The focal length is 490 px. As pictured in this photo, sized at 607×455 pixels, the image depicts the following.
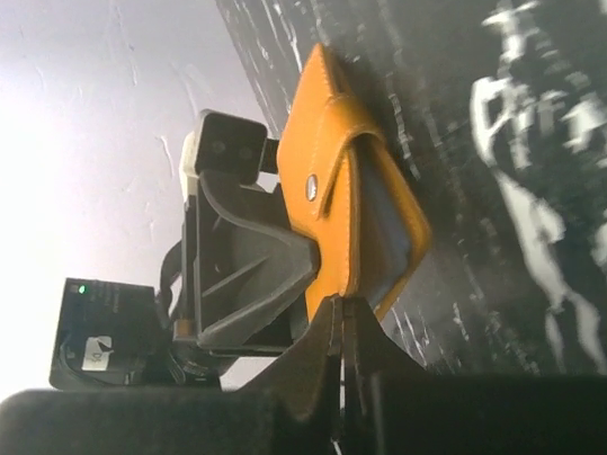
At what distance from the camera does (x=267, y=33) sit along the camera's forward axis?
0.33 metres

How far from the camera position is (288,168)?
0.22 m

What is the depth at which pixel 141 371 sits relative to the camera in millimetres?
309

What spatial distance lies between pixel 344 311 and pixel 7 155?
686 millimetres

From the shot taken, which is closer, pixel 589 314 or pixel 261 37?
pixel 589 314

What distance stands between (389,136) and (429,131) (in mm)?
37

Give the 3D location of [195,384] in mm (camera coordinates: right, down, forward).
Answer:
(-73, 107, 337)

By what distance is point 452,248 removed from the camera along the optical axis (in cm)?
15.2

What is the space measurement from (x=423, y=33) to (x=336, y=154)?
5.8 centimetres

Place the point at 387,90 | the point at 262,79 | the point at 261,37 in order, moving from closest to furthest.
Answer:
1. the point at 387,90
2. the point at 261,37
3. the point at 262,79

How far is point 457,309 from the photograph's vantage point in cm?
17.2

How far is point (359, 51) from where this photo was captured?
0.530 feet

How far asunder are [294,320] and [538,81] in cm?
19.4

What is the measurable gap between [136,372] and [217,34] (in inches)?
20.00

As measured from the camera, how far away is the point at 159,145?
697 mm

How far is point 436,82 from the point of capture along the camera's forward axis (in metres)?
0.12

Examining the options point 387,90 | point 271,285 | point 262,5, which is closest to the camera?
point 387,90

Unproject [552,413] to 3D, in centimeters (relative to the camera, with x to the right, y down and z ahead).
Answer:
(1.6, 1.2, 3.0)

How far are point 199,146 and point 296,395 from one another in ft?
0.84

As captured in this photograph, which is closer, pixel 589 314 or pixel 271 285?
pixel 589 314

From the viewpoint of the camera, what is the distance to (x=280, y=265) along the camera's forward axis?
0.673 ft

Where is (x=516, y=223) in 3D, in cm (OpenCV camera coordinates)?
(4.7, -0.1, 10.4)

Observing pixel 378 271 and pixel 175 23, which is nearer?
pixel 378 271
